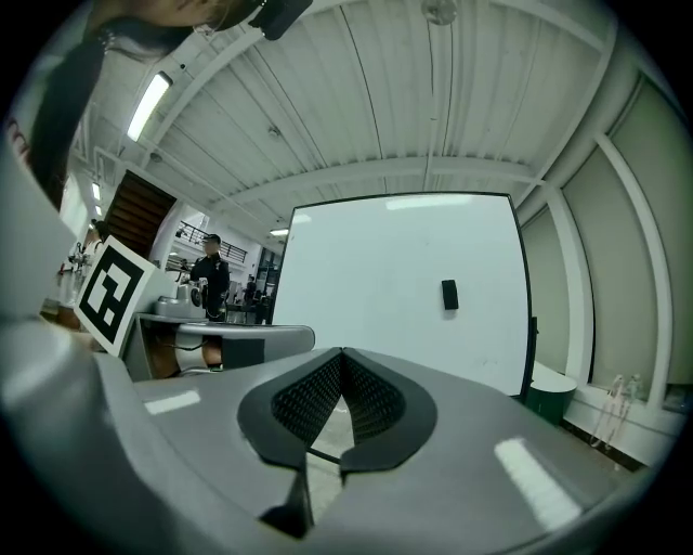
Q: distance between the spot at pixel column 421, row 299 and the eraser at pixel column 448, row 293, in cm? The distance is about 9.7cm.
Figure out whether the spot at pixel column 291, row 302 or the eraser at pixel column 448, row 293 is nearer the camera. It looks like the eraser at pixel column 448, row 293 is nearer.
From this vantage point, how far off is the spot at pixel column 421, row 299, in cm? Maybe 54.2cm.
